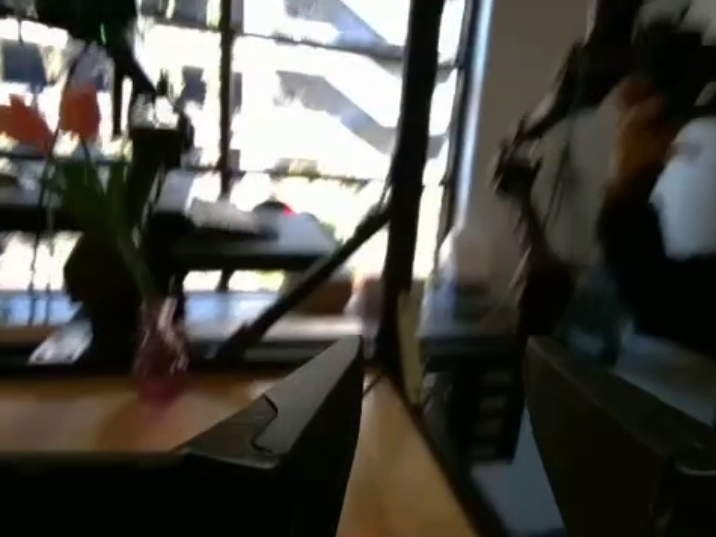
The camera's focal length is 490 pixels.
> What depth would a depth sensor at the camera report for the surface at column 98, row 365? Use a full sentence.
The distance from the camera to the surface at column 98, row 365 is 63cm.
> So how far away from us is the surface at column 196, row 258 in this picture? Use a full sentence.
The camera is separated from the surface at column 196, row 258 by 101cm.
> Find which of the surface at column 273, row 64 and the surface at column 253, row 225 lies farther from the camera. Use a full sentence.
Between the surface at column 253, row 225 and the surface at column 273, row 64, the one that lies farther from the camera is the surface at column 273, row 64.
